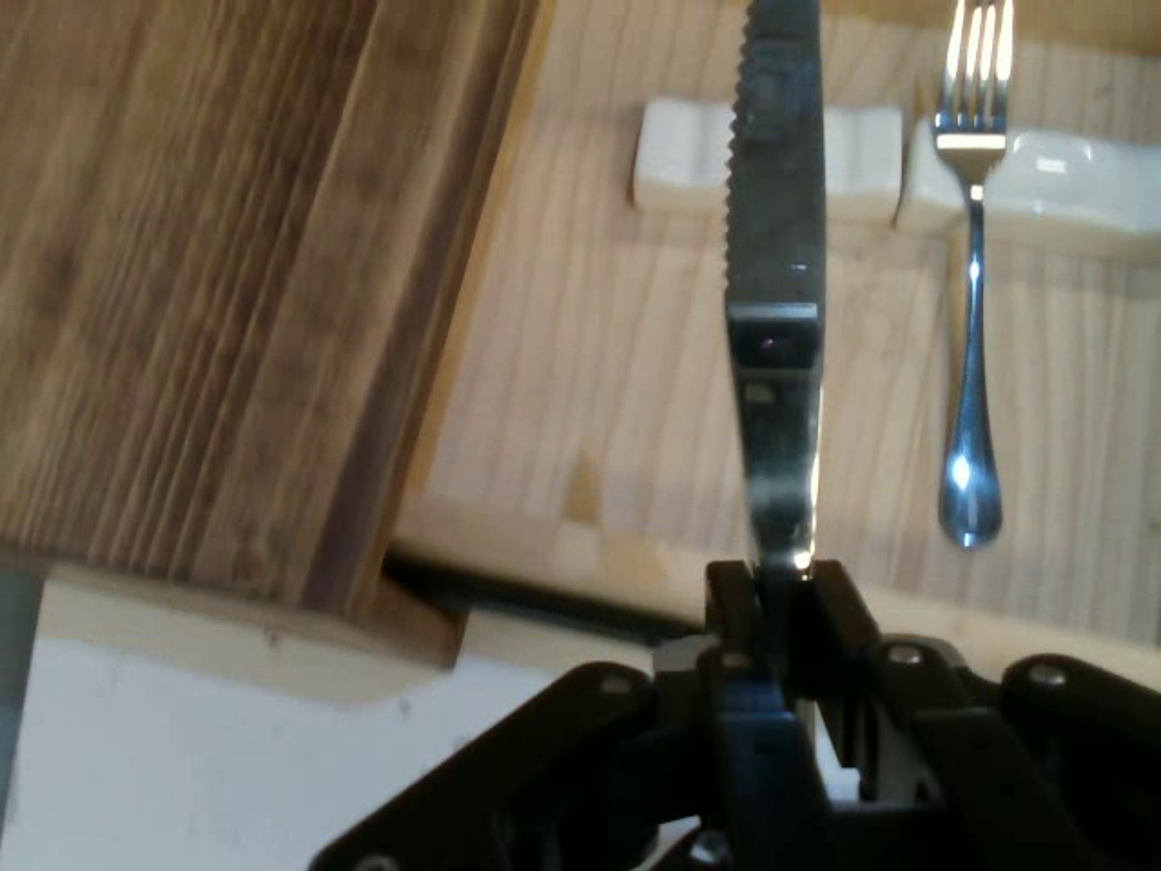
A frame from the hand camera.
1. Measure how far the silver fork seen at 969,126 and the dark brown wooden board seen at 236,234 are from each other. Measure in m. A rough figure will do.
0.28 m
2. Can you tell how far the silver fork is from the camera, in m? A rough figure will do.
0.43 m
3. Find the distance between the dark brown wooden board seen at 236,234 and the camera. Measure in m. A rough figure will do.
0.35 m
